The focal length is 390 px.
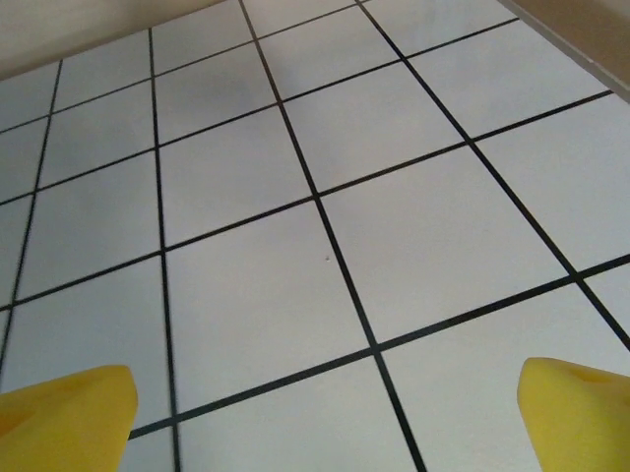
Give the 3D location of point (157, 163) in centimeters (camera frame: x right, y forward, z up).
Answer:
(-11.7, 28.8, 5.7)

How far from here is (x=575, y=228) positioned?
19.5cm

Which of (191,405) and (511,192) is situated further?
(511,192)

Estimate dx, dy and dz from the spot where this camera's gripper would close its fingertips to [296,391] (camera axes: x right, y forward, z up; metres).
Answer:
(-0.010, 0.085, -0.035)

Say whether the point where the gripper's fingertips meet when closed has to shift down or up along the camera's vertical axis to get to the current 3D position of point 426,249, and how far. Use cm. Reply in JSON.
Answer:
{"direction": "up", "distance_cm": 3.0}

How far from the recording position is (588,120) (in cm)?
23.0

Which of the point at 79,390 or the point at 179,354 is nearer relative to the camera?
the point at 79,390

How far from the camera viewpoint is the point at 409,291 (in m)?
0.194

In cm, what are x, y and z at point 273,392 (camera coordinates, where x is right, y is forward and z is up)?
(-1.9, 18.0, -7.1)

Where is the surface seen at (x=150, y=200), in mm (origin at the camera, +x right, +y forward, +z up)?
(-113, 266, 28)

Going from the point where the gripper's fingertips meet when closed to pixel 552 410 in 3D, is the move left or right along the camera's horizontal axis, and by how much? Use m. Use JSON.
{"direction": "right", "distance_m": 0.047}

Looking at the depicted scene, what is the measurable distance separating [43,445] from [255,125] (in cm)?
25.2

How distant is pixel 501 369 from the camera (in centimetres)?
16.6

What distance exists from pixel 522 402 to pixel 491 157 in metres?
0.172

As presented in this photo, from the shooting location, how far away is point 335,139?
0.263 m

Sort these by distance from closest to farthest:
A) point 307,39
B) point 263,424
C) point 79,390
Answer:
point 79,390 → point 263,424 → point 307,39

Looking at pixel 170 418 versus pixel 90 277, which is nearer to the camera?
pixel 170 418

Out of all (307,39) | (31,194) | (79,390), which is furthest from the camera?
(307,39)

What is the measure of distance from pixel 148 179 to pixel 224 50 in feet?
0.514

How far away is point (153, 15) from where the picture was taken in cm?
42.3

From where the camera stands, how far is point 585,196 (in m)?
0.203

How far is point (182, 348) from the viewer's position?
201 millimetres

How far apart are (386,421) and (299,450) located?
1.53 inches

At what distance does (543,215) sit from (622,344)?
0.070 meters

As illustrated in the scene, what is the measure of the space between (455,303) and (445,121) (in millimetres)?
128

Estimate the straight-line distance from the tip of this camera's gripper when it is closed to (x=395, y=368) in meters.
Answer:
0.092

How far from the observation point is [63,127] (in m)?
0.337
